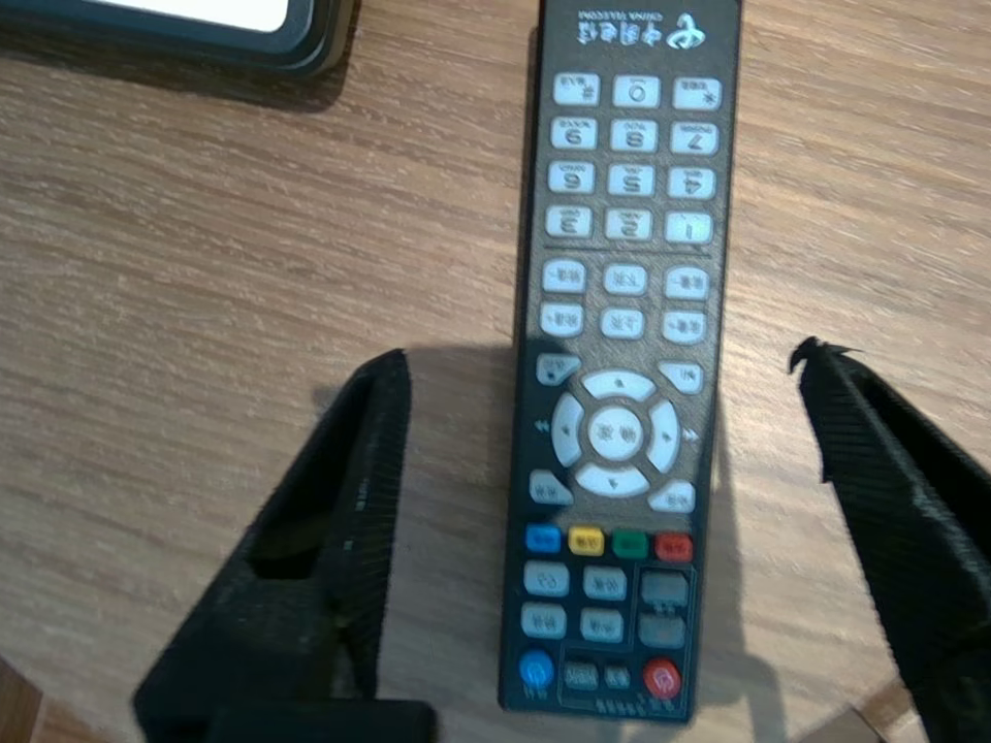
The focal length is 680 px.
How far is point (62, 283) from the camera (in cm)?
18.5
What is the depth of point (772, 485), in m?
0.174
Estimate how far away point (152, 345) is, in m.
0.184
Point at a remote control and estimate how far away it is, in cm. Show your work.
Position in the image: (630, 166)
Edge pixels: (518, 349), (717, 361)
Span in the image = √((717 − 518)² + (361 − 349)²) = 199 px
True span ≈ 4.6 cm
Distance from the camera = focal length × true span / span in the image = 680 × 4.6 / 199 = 15.7 cm
